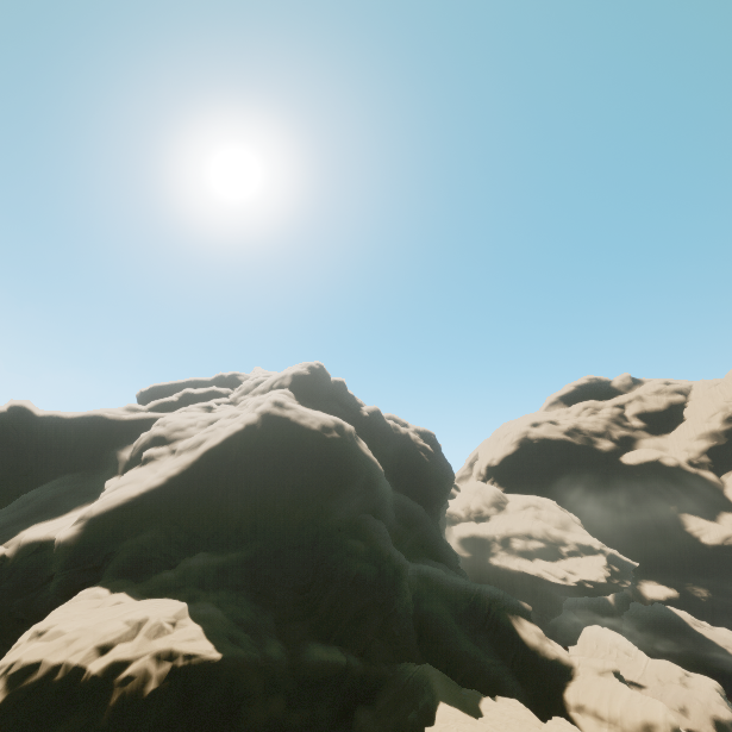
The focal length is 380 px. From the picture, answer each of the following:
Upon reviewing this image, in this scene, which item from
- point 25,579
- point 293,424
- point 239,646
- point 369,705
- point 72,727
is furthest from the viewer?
point 293,424

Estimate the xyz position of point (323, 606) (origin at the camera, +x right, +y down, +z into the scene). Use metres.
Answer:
(-2.85, 16.00, 24.95)

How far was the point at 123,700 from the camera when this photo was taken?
13695 mm

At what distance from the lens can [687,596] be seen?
259 feet

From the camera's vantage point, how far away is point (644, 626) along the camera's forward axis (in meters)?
62.0

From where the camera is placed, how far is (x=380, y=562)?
95.0ft

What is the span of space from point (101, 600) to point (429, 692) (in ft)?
55.8

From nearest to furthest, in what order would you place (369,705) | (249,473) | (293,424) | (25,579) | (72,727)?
1. (72,727)
2. (369,705)
3. (25,579)
4. (249,473)
5. (293,424)

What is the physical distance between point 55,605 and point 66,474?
17268 millimetres

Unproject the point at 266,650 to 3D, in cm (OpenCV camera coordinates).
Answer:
(-517, 1478, 1944)

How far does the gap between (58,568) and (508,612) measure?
114ft

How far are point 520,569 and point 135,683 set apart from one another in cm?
6734

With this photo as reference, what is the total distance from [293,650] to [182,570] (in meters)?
7.96

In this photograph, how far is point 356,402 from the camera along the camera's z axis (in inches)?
2266

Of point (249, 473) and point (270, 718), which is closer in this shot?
point (270, 718)

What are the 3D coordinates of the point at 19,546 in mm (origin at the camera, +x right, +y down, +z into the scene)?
(-21577, 11403, 23293)

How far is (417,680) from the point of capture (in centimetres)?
2066

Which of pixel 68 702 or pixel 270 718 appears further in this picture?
pixel 270 718

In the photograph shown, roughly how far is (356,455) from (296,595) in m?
12.2

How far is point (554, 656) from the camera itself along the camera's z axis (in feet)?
101

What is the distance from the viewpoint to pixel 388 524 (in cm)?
3947

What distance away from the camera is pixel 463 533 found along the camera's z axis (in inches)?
2996

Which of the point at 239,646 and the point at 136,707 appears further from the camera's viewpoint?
the point at 239,646
